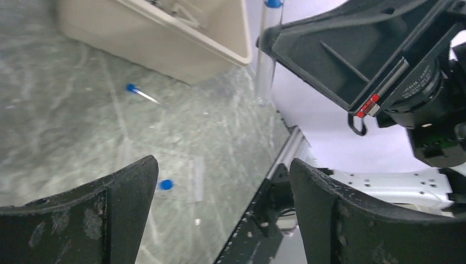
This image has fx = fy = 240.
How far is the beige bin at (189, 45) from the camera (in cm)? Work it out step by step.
Actual span ≈ 26.8 cm
Opposite edges: (83, 42), (250, 42)
Span in the image = 250 - 83 = 167 px
Distance from the camera = focal length * actual span / span in the image = 240 * 26.8 / 167 = 38.5 cm
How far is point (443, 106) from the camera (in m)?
0.219
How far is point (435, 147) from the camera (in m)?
0.246
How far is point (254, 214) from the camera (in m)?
0.507
